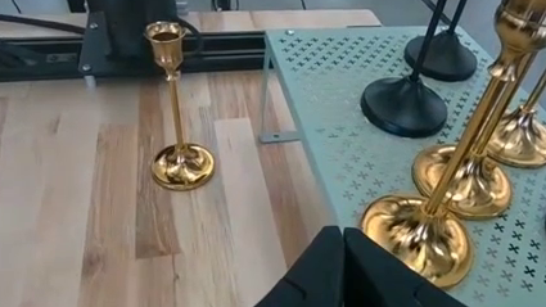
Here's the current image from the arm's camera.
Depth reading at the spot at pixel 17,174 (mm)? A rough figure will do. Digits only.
438
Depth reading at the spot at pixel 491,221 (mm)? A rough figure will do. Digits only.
251
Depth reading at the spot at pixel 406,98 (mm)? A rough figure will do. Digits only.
309
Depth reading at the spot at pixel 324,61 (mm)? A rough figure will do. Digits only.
375
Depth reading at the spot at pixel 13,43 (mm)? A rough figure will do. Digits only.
552
